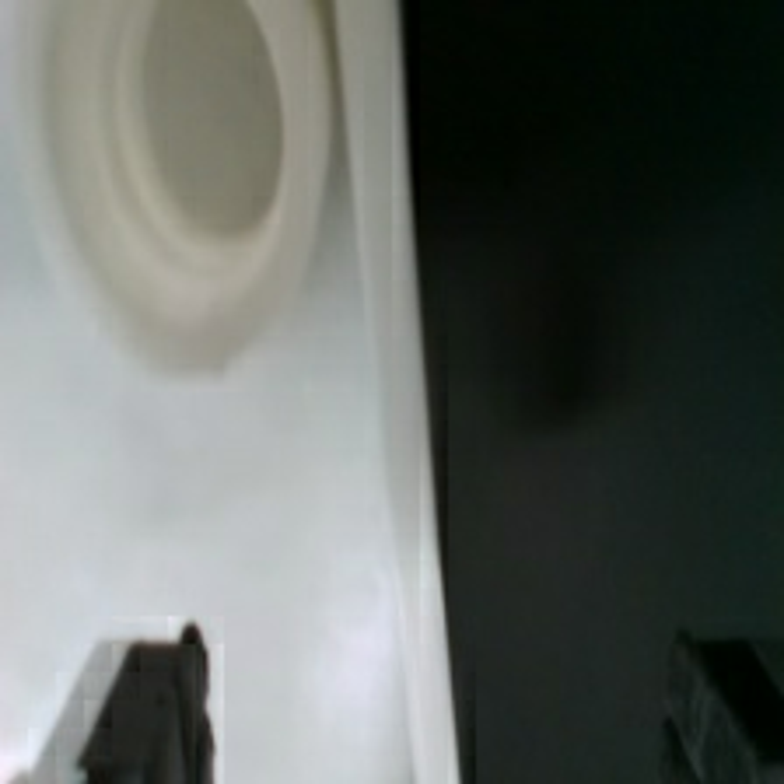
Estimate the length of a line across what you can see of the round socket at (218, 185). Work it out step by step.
Physical size ≈ 4.8 cm
Edge pixels: (29, 185), (323, 185)
Size in the image = 323 - 29 = 294 px
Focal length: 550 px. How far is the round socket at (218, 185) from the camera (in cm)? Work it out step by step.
Distance = focal length × physical size / size in the image = 550 × 4.8 / 294 = 9.0 cm
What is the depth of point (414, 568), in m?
0.114
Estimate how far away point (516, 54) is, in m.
0.096
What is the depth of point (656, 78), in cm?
9.8
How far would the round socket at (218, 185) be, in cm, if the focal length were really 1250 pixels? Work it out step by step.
Distance = focal length × physical size / size in the image = 1250 × 4.8 / 294 = 20.4 cm
